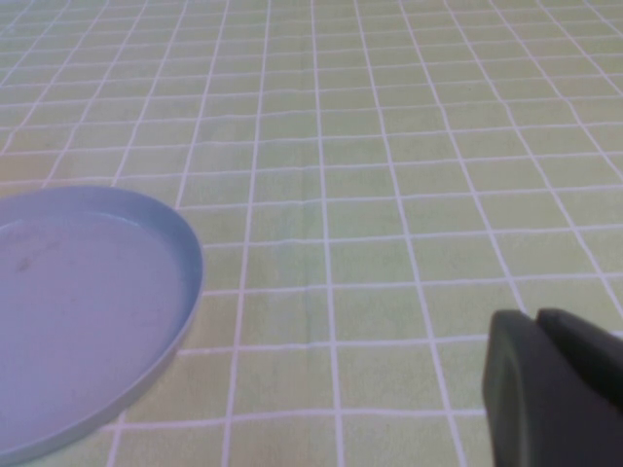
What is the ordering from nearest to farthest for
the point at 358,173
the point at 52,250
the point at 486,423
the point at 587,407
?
the point at 587,407, the point at 486,423, the point at 52,250, the point at 358,173

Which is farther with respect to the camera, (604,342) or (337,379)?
(337,379)

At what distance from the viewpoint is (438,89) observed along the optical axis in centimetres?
48.4

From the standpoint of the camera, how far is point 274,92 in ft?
1.60

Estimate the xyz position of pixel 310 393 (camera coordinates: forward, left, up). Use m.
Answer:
(0.268, 0.000, -0.067)

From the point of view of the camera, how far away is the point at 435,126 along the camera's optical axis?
0.44 m

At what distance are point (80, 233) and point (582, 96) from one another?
1.264 feet

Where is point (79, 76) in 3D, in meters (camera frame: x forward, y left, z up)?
(0.516, 0.199, 0.147)

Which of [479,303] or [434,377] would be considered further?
[479,303]

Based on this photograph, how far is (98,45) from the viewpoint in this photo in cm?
56.5

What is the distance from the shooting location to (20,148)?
43.1 centimetres

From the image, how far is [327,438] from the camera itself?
0.824 feet

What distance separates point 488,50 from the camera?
1.762ft

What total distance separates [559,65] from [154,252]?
0.38 m

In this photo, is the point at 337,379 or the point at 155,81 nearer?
the point at 337,379

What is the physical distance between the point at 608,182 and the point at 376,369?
21.6 cm

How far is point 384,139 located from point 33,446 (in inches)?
11.69

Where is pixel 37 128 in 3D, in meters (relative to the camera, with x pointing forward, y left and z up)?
(0.451, 0.206, 0.089)

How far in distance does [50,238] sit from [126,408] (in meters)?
0.14

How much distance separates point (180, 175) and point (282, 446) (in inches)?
8.47

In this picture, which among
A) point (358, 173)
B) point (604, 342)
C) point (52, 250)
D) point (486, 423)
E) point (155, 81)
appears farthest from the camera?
point (155, 81)

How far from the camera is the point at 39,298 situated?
0.32 metres

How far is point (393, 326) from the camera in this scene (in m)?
0.30
